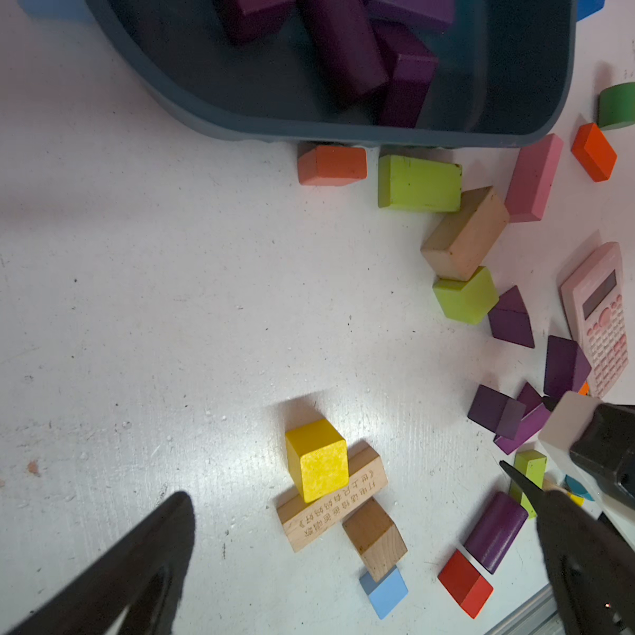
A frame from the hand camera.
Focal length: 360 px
In a depth map where nearer surfaces are rendered brighter, which of the pink calculator at pixel (x=591, y=289) or the green block at pixel (x=418, y=183) would appear brighter?
A) the pink calculator
B) the green block
=> B
Counting everything to the gripper's left as seen by the camera, is the pink calculator at pixel (x=591, y=289) one of the things counted?
A) no
B) yes
=> A
Suppose a sheet of paper hides the photo's right half. Would most of the green cube at pixel (x=467, y=300) be hidden?
A) yes
B) no
=> A
In normalised coordinates running from -1 at the left edge to +1 at the right edge, is the pink calculator at pixel (x=591, y=289)'s horizontal coordinate positive or negative?
A) negative
B) positive
=> B
Which direction, right or left, do you sweep the green cube at pixel (x=467, y=300) to get it closer to the gripper, as the camera sees it?
A) right
B) left
=> B
Would a person facing the camera see the green block at pixel (x=418, y=183) to the left of the yellow cube at pixel (x=316, y=446)?
A) yes
B) no
=> A
